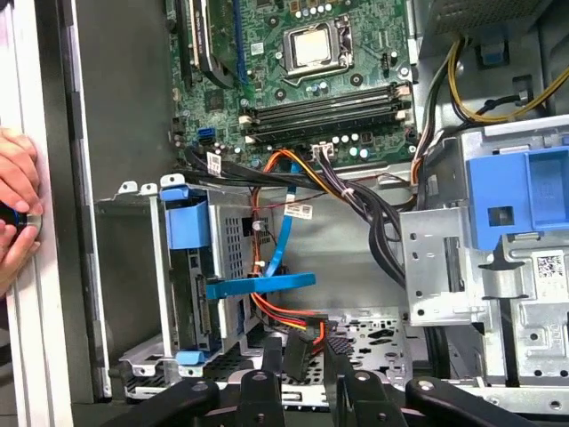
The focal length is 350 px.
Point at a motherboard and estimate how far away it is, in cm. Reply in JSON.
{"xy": [303, 76], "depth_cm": 34.7}
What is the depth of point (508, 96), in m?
0.309
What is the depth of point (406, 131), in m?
0.323
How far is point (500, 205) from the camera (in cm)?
16.8
